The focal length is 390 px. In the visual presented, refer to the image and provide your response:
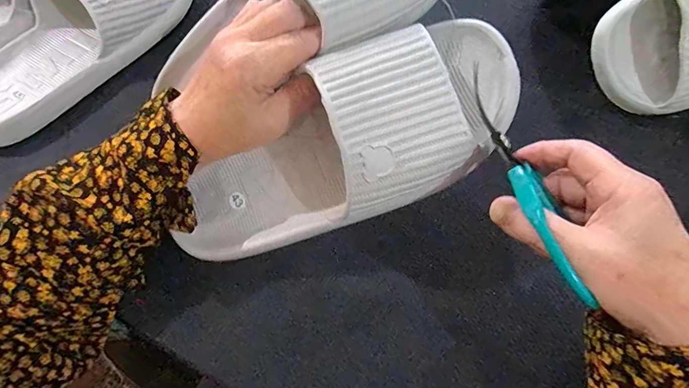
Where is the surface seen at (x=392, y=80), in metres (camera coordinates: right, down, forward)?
(0.030, -0.070, 0.238)

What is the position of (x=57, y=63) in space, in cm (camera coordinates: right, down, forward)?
(-29.0, -13.3, 39.1)

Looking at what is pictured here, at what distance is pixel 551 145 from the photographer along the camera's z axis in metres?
0.244

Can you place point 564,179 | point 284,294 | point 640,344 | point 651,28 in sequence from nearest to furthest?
point 640,344, point 564,179, point 651,28, point 284,294

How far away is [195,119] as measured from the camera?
0.244m

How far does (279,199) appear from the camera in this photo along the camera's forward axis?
0.947ft

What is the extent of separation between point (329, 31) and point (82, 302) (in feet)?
0.812

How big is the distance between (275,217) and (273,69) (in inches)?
4.21

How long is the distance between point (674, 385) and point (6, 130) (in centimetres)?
51.2

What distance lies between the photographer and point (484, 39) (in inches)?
10.60

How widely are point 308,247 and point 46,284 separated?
0.920 feet

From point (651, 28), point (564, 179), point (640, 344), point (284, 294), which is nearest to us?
point (640, 344)

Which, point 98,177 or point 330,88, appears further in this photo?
point 98,177

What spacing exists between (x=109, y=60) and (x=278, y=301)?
1.048ft

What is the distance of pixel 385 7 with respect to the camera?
24.7cm

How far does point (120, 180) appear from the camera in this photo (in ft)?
0.830

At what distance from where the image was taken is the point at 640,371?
204 mm

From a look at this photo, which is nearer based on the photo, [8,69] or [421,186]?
[421,186]

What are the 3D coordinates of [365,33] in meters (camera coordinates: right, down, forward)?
(0.013, -0.103, 0.249)

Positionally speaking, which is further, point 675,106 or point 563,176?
point 675,106

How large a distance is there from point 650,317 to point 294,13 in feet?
0.823

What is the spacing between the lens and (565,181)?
0.249 meters

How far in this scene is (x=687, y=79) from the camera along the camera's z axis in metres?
0.338
